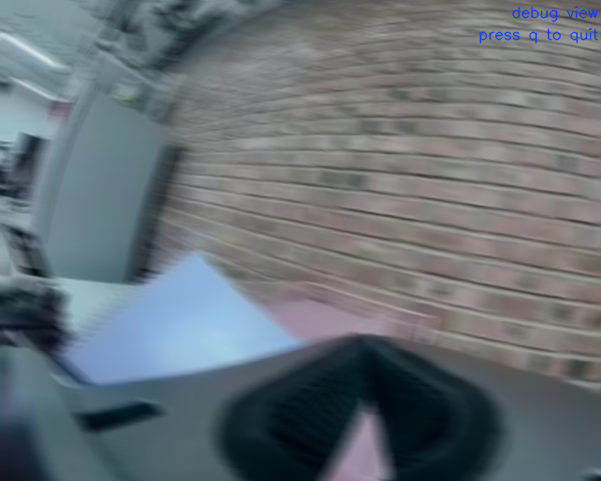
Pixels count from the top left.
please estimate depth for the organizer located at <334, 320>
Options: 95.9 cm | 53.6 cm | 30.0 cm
53.6 cm
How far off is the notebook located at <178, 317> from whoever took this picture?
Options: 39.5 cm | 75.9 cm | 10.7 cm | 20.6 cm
20.6 cm
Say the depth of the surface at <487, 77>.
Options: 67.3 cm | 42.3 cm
42.3 cm
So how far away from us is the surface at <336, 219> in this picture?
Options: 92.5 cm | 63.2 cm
63.2 cm
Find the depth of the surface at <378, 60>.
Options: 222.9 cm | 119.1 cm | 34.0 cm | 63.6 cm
63.6 cm
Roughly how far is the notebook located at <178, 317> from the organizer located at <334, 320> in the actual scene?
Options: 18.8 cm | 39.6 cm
39.6 cm
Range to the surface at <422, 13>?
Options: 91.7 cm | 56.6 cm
56.6 cm
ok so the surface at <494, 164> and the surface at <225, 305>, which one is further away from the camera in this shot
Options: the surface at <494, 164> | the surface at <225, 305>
the surface at <494, 164>
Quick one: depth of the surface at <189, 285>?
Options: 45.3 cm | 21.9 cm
21.9 cm
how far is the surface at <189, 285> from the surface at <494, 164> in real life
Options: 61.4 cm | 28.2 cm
61.4 cm
